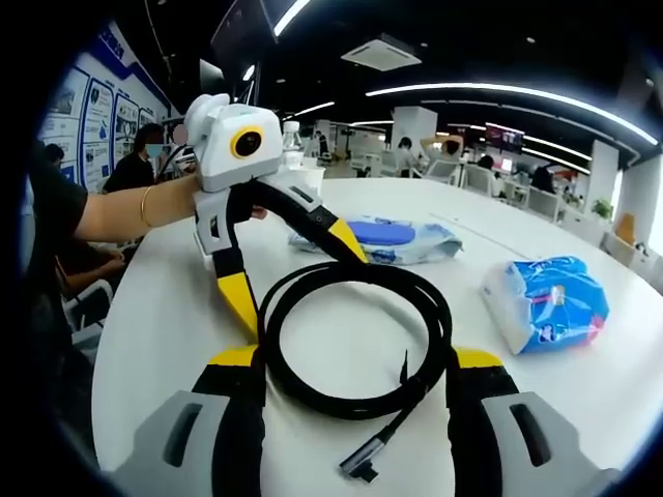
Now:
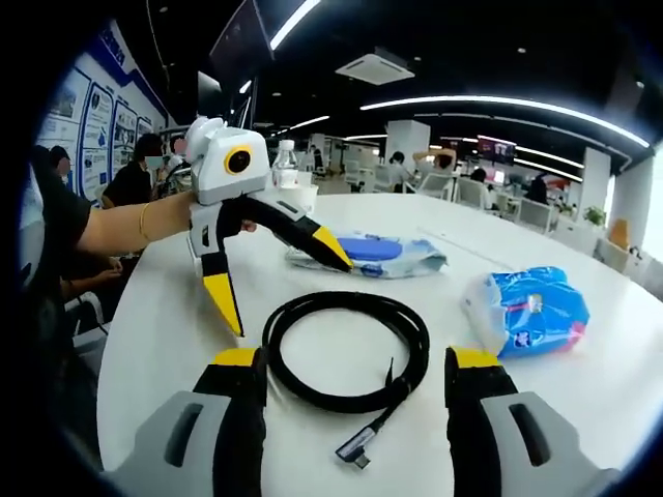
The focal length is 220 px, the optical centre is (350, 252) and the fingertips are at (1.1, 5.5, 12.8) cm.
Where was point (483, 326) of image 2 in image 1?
[506, 318]
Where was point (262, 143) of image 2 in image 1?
[275, 122]
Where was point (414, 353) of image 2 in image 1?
[432, 346]
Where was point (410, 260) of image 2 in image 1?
[425, 245]
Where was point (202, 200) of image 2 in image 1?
[207, 187]
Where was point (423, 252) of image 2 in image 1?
[439, 237]
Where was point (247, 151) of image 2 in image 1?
[257, 132]
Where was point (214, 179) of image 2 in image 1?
[220, 164]
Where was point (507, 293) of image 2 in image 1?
[531, 283]
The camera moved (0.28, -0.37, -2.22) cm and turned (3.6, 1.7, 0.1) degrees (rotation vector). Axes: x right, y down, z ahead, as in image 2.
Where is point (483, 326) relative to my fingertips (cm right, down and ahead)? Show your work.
Same point in image 1: (506, 318)
Lens distortion: too large to triangulate
Depth by eye ~ 16.2 cm
Right of the camera ~ 11.8 cm
Down from the camera ~ 6.6 cm
From the fingertips = (right, down, depth) - fingertips = (11.8, 6.6, 16.2) - (1.1, 5.5, 12.8) = (10.7, 1.1, 3.4) cm
Would closing now pinch that exact spot? no
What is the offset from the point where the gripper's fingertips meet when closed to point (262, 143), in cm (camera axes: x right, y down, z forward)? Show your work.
Same point in image 1: (275, 122)
Lens distortion: too large to triangulate
Depth by eye ~ 16.7 cm
Right of the camera ~ -7.9 cm
Down from the camera ~ -9.7 cm
From the fingertips = (right, down, depth) - fingertips = (-7.9, -9.7, 16.7) - (1.1, 5.5, 12.8) = (-9.0, -15.2, 3.9) cm
Would closing now pinch that exact spot? no
